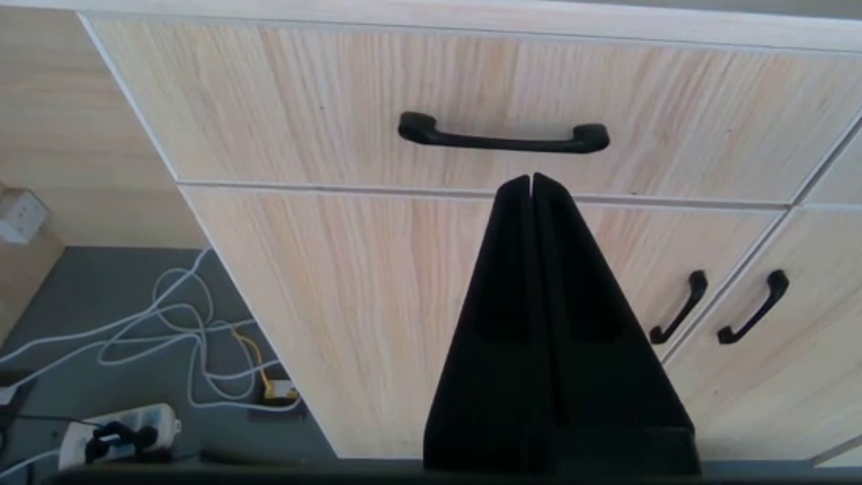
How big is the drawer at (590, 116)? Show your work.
True span ≈ 37.5 cm
Edges: (135, 99), (846, 127)
Span in pixels = √((846 − 135)² + (127 − 99)²) = 712 px
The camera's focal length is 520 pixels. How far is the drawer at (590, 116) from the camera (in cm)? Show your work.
Distance = focal length × true span ÷ span in pixels = 520 × 37.5 ÷ 712 = 27.4 cm
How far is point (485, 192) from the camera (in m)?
0.326
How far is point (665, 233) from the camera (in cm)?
36.4
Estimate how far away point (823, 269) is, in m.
0.415
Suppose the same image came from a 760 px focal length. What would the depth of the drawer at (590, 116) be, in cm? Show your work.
Distance = focal length × true span ÷ span in pixels = 760 × 37.5 ÷ 712 = 40.0 cm
